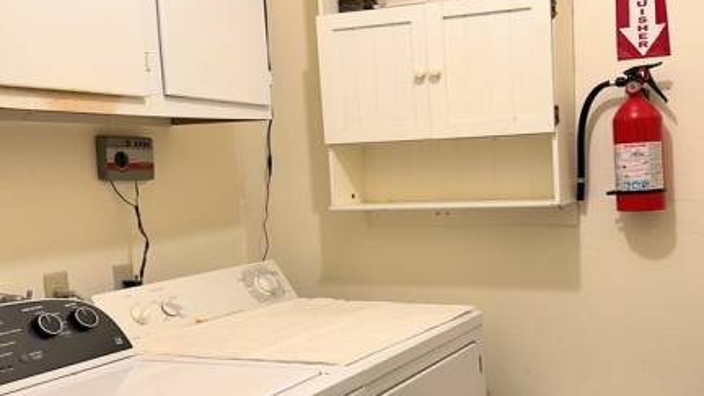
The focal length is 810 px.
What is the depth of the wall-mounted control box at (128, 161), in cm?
235.4
